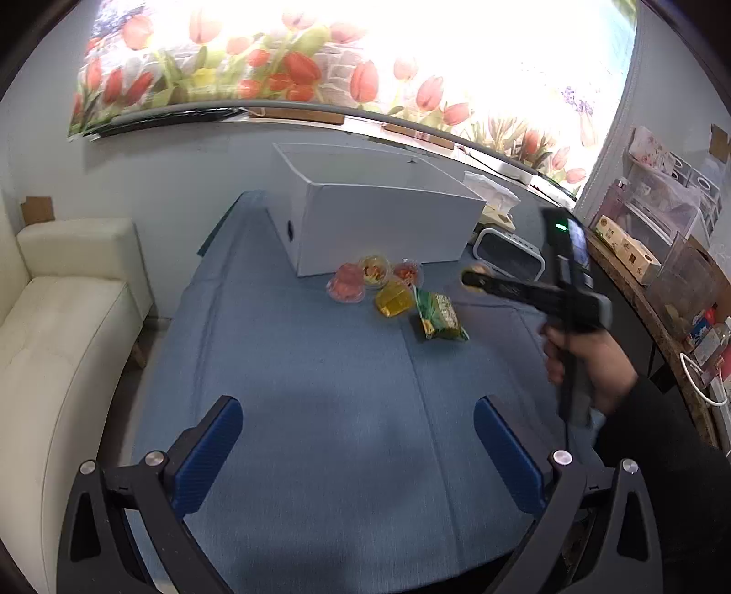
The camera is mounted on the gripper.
**Give the depth of the spot at pixel [416, 552] relative to the camera. (in inches)**
about 6.0 inches

**Give an estimate of the distance between the spot at pixel [585, 281] and the spot at pixel [192, 327]. (in inches)**
about 15.0 inches

**What's the distance to the spot at pixel [367, 326] from the camera position? (in inches)**
about 11.9 inches

**Find the distance between the spot at pixel [192, 327] and the camera. (in inches)**
about 9.6 inches

**Which is further into the scene, the spot at pixel [156, 438] or the spot at pixel [585, 281]?**
the spot at pixel [585, 281]

